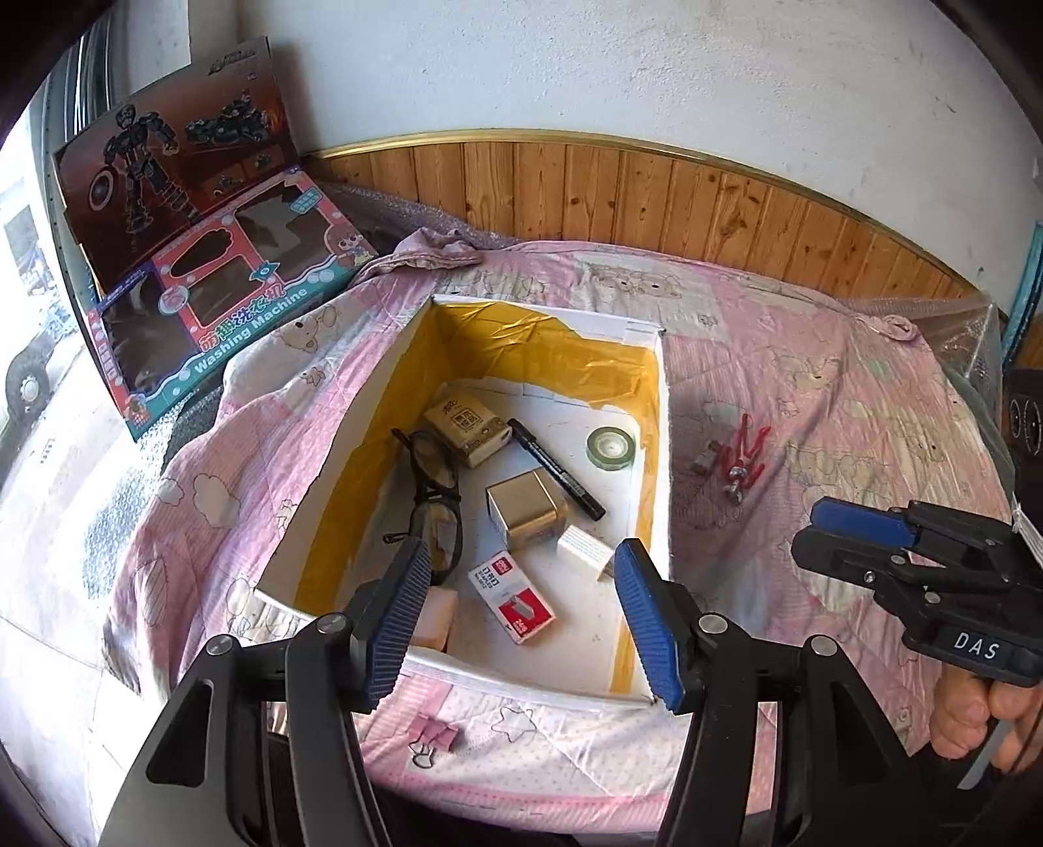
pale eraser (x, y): [435, 616]
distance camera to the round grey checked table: no round grey checked table in this image
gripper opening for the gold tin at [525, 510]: 0.055 meters
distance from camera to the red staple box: 0.289 meters
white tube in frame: false
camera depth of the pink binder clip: 0.223 meters
